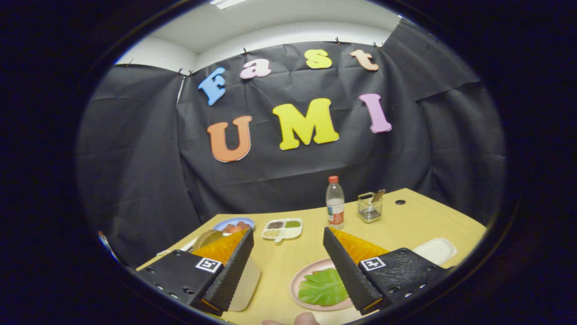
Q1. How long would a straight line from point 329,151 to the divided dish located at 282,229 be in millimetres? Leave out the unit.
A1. 559

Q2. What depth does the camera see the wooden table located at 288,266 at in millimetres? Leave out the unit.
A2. 314

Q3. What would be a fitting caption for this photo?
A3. Gripper over a food table beneath colorful letters

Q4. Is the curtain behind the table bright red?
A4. No, it's black

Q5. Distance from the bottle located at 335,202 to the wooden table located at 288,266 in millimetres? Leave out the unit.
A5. 285

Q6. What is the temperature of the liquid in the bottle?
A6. Can't tell from the photo

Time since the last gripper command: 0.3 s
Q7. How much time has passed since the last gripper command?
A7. It has been 0.3 s since the last gripper command.

